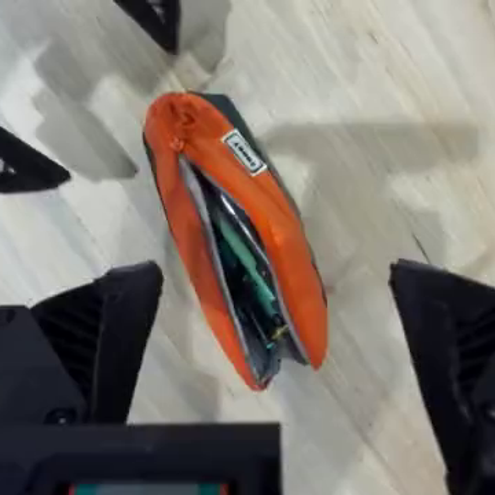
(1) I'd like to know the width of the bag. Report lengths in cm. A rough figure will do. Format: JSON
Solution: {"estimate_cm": 9}
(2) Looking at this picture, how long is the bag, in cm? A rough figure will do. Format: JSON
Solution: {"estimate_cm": 22}
